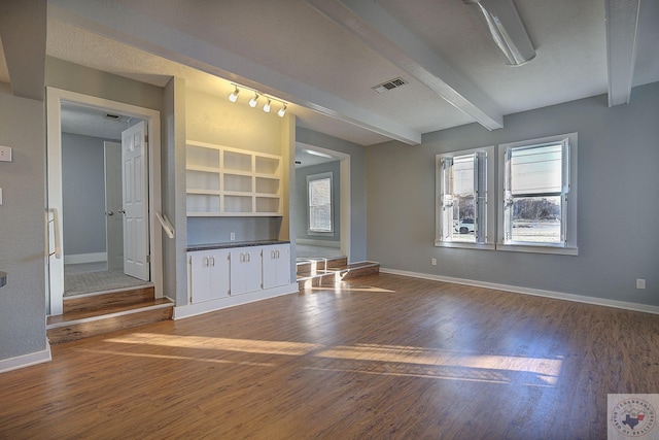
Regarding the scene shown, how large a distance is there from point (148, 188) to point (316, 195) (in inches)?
214

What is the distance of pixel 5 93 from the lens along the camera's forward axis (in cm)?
240

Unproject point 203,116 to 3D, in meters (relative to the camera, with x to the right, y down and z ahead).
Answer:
(-1.69, -1.38, 4.11)

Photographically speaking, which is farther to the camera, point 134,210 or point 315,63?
point 134,210

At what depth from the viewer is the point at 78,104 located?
3326 mm

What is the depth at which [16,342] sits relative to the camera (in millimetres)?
2455

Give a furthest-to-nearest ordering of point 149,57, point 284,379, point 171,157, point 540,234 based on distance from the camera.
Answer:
point 540,234 → point 171,157 → point 149,57 → point 284,379

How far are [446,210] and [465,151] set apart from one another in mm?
1078

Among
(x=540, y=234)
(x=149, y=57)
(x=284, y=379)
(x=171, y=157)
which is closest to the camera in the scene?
(x=284, y=379)

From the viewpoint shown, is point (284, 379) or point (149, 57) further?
point (149, 57)

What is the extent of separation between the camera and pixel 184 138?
3.73 m

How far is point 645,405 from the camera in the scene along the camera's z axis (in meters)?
1.96

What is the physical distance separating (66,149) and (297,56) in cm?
552

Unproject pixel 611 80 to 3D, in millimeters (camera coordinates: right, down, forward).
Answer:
(2985, -1473, 3256)

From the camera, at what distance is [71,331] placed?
2.93m

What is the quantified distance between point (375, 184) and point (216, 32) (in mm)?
4633

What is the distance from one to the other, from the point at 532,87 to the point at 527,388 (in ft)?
11.6

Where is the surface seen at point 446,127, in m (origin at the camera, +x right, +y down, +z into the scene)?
(2.11, -1.67, 5.54)

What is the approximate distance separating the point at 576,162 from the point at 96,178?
843 cm

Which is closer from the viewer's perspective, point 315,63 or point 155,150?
point 315,63

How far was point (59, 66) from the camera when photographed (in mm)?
3117

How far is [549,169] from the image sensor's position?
4.52 m

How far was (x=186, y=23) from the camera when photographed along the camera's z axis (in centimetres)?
254
